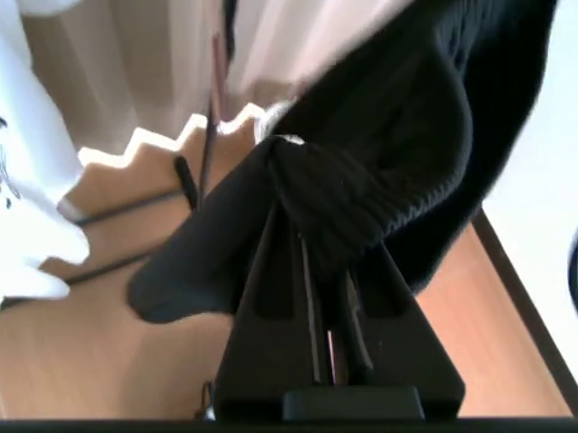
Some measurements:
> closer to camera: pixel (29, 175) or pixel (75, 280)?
Should be pixel (29, 175).
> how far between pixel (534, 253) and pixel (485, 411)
My estimate is 0.6 m.
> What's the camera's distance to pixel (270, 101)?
I'd say 1.5 m.
